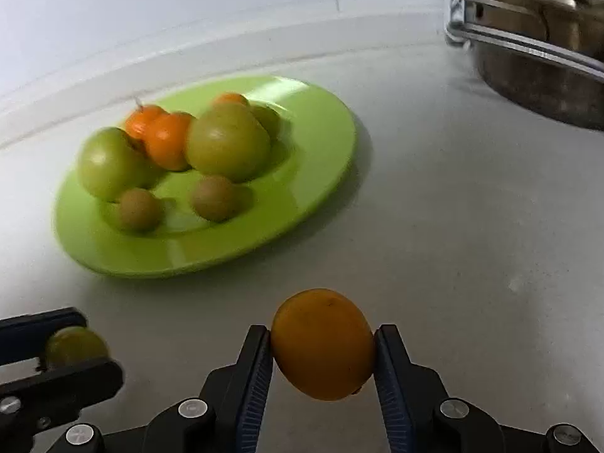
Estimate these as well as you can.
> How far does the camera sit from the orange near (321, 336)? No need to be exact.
roughly 11 cm
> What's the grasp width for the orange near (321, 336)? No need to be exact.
roughly 3 cm
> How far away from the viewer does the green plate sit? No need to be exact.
roughly 24 cm
